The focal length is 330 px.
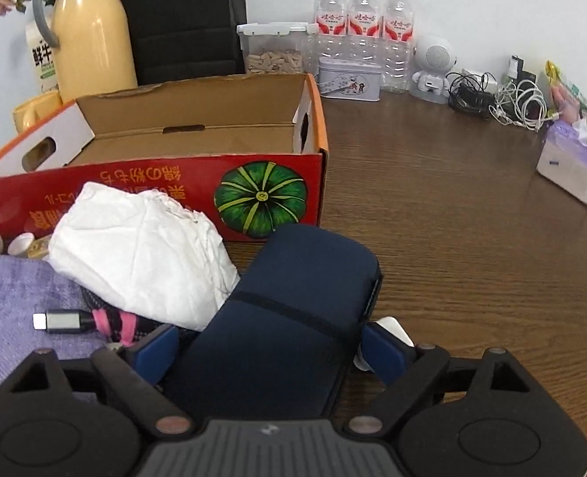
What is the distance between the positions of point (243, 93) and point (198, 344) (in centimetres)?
32.6

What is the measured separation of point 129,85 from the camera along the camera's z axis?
1.498ft

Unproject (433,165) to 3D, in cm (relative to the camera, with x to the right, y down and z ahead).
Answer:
(15.7, -8.1, 33.6)

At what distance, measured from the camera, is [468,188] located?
30.4 cm

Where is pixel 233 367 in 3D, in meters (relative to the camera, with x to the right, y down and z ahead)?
(-0.024, 0.052, 0.124)

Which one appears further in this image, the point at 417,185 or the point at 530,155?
the point at 530,155

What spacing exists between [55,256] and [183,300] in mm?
71

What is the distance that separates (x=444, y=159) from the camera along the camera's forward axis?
0.35m

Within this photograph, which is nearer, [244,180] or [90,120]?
[244,180]

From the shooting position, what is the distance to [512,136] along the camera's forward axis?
17.99 inches

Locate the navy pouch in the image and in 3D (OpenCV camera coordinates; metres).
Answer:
[293, 312], at (0.000, 0.033, 0.147)

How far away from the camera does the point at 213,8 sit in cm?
43.7

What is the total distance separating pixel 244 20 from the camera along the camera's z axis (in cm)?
52.0

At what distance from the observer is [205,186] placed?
19.7 centimetres

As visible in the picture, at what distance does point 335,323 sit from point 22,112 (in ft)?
1.83

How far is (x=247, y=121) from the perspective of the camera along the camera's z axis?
394 mm

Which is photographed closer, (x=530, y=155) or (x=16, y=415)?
(x=16, y=415)

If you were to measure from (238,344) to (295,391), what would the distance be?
31 mm
